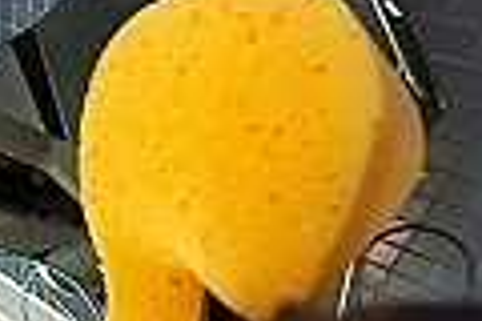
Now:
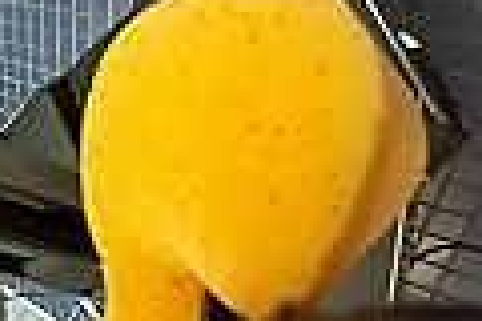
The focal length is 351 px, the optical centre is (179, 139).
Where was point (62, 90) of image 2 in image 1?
[26, 43]
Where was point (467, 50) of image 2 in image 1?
[448, 31]
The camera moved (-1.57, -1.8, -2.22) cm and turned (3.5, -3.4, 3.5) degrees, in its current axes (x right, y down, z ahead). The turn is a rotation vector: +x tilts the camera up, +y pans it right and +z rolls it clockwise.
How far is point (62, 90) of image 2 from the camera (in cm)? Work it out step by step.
In image 1: (26, 43)
Lens distortion: small
Without the rotation = (26, 43) rotated by (-3.5, 3.4, -3.5) degrees = (47, 76)
Shift in x = 47 - 62 = -15 px
Pixels from centre = 47 - 179 = -132 px
Depth = (focal length * move right - pixels from centre * move ahead) / shift = (351 * (-1.57) - (-132) * (-2.22)) / (-15) = (-551.07 - 293.04) / (-15) = -844.11 / (-15) = 56.3 cm
